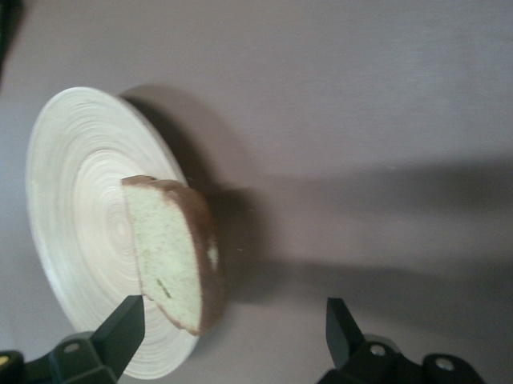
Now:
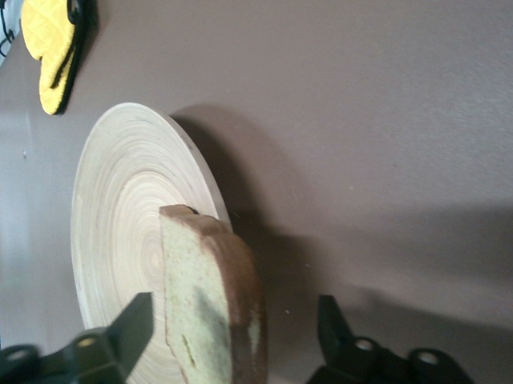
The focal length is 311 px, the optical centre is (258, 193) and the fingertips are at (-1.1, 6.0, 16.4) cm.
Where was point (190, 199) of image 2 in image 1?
[148, 169]
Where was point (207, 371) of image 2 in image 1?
[181, 295]
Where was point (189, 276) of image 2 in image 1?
[157, 227]
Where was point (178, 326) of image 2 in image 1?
[152, 273]
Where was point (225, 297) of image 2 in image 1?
[189, 232]
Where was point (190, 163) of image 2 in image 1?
[144, 137]
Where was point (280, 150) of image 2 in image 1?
[220, 119]
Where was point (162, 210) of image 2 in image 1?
[124, 180]
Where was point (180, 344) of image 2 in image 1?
[156, 286]
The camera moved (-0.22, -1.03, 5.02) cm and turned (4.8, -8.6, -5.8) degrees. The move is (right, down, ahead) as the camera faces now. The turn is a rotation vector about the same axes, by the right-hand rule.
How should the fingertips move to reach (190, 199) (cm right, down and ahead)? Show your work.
In image 1: (148, 169)
Lens distortion: small
With the camera's turn undone = (148, 169) rotated by (-4.8, 8.6, 5.8) degrees = (200, 187)
Disparity in y = 187 - 199 = -12 px
Pixels from centre = 187 - 193 = -6 px
Depth = (focal length * move down - pixels from centre * move ahead) / disparity = (311 * (-1.03) - (-6) * 5.02) / (-12) = (-320.33 - (-30.12)) / (-12) = -290.21 / (-12) = 24.2 cm
Right of the camera = (x - centre x) * depth / focal length = (190 - 258) * 24.2 / 311 = -5.3 cm
Down from the camera = (y - centre y) * depth / focal length = (199 - 193) * 24.2 / 311 = 0.5 cm
Offset = (right, down, depth) - fingertips = (-5.3, 0.5, 24.2) - (-1.1, 6.0, 16.4) = (-4.2, -5.5, 7.8) cm
Between the fingers? no
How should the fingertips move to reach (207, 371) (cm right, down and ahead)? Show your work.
In image 1: (181, 295)
Lens distortion: small
With the camera's turn undone = (181, 295) rotated by (-4.8, 8.6, 5.8) degrees = (216, 315)
Disparity in y = 315 - 371 = -56 px
Pixels from centre = 315 - 193 = 122 px
Depth = (focal length * move down - pixels from centre * move ahead) / disparity = (311 * (-1.03) - 122 * 5.02) / (-56) = (-320.33 - 612.44) / (-56) = -932.77 / (-56) = 16.7 cm
Right of the camera = (x - centre x) * depth / focal length = (207 - 258) * 16.7 / 311 = -2.7 cm
Down from the camera = (y - centre y) * depth / focal length = (371 - 193) * 16.7 / 311 = 9.6 cm
Offset = (right, down, depth) - fingertips = (-2.7, 9.6, 16.7) - (-1.1, 6.0, 16.4) = (-1.6, 3.6, 0.3) cm
Between the fingers? no
